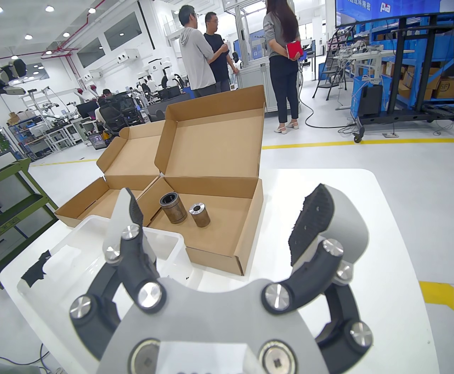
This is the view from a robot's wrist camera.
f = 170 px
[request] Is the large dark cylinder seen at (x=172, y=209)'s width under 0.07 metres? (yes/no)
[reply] yes
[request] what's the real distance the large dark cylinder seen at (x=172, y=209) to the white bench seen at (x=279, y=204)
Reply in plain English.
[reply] The segment joining the large dark cylinder seen at (x=172, y=209) and the white bench has a length of 0.269 metres.
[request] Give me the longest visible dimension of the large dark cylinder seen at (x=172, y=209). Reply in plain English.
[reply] The estimated length of the large dark cylinder seen at (x=172, y=209) is 0.084 metres.
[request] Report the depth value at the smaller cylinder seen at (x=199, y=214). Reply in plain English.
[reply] From the lens, the smaller cylinder seen at (x=199, y=214) is about 0.392 metres away.
